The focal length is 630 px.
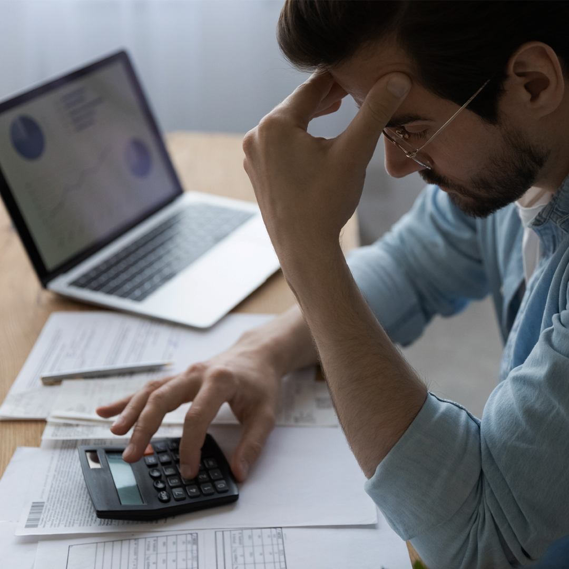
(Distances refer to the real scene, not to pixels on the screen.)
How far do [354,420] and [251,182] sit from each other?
1.05ft

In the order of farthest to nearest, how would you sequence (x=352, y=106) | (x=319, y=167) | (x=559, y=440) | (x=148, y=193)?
(x=352, y=106)
(x=148, y=193)
(x=319, y=167)
(x=559, y=440)

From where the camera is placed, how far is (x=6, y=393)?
84 cm

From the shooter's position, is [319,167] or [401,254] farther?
[401,254]

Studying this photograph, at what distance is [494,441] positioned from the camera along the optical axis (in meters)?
0.64

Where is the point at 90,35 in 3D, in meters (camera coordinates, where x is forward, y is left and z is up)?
(2.32, 0.71, 0.91)

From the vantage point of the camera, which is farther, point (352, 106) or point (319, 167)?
point (352, 106)

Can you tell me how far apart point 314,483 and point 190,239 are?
0.62 metres

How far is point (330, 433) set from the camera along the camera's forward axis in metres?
0.81

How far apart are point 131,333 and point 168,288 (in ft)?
0.39

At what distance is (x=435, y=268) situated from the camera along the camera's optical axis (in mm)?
1079

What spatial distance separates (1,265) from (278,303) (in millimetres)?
531

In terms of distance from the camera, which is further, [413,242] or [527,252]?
[413,242]

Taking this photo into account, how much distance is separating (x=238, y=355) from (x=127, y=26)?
1.83 metres

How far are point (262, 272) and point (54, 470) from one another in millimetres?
517

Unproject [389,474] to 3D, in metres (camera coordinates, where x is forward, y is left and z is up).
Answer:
(0.64, -0.11, -0.19)

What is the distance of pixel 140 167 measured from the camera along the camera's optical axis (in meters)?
1.27

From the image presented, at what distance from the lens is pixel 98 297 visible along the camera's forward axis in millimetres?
1047

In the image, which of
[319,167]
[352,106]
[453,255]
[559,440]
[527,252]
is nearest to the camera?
[559,440]

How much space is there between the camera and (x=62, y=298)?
1073 mm

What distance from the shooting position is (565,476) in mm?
604

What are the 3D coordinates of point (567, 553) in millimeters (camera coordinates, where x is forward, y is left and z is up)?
(726, -323, -308)

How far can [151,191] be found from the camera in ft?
4.24
